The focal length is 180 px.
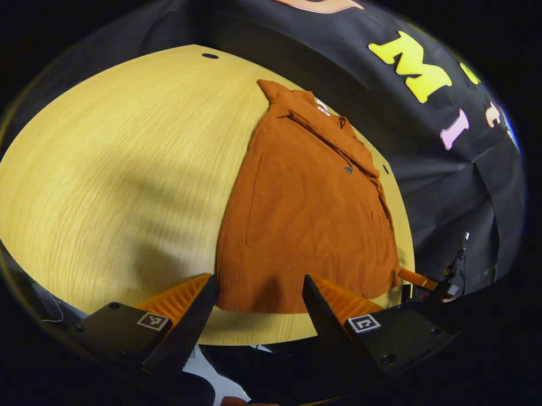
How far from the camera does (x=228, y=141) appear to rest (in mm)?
220

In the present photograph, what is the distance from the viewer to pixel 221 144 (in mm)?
210

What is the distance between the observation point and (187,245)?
5.66 inches

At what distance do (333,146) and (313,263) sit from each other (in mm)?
289

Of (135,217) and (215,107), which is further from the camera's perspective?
(215,107)

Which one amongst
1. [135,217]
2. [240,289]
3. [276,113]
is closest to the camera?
[135,217]

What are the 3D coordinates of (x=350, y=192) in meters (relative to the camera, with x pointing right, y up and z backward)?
(0.161, 0.025, -0.342)

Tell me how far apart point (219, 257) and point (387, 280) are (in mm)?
406

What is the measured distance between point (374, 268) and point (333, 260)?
0.148m

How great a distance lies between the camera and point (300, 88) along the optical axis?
48.9 cm

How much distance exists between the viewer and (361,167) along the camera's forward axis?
418 mm

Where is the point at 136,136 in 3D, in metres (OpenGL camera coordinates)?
(-0.147, 0.085, -0.145)

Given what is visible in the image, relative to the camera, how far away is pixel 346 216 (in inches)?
11.83

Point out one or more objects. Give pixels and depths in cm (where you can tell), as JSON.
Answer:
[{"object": "dark button", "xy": [348, 168], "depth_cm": 37.8}, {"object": "rust-orange garment", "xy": [306, 214], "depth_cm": 24.1}, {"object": "pale wooden table", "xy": [103, 169]}]

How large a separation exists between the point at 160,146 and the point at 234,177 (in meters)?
0.095

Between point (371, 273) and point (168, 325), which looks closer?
point (168, 325)

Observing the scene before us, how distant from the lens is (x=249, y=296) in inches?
6.04

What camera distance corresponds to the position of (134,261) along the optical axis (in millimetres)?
109
